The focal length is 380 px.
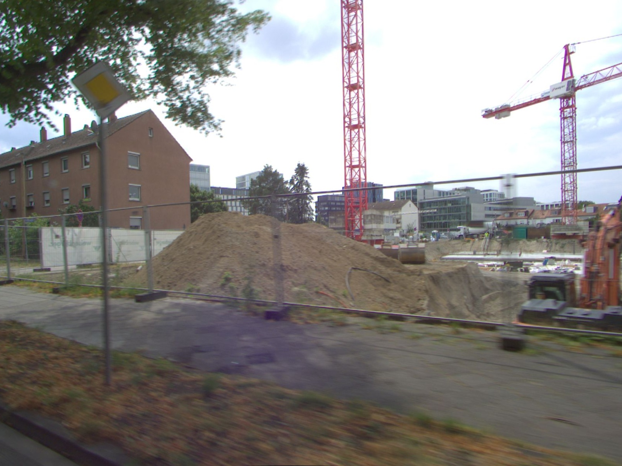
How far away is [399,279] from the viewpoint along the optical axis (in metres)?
17.1

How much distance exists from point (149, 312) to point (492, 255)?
74.3 m

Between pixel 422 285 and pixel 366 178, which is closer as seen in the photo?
pixel 422 285

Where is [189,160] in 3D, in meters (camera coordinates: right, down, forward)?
(-12.53, -7.22, 38.87)

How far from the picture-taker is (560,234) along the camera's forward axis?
7612cm

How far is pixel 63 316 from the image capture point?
22.1ft

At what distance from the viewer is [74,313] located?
702cm

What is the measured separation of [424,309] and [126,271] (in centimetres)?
1381

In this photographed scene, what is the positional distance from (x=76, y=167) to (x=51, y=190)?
471cm

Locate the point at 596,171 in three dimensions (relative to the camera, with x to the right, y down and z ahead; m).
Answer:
(3.07, -0.63, 4.31)

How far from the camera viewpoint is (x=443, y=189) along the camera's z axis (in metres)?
5.05

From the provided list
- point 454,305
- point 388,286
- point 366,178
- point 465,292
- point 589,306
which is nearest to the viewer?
point 589,306

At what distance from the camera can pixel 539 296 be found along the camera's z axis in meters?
12.0

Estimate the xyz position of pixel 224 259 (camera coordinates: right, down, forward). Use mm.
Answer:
(-3150, 926, 13616)

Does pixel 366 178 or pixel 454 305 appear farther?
pixel 366 178

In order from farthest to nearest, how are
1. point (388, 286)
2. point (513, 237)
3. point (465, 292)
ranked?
point (465, 292)
point (388, 286)
point (513, 237)

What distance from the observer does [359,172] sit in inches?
1747

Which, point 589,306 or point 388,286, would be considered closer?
point 589,306

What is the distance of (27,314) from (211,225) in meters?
8.83

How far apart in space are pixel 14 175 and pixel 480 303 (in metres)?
45.5

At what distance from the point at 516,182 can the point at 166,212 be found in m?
35.5

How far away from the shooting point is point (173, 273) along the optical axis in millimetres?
13562

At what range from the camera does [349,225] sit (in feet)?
153
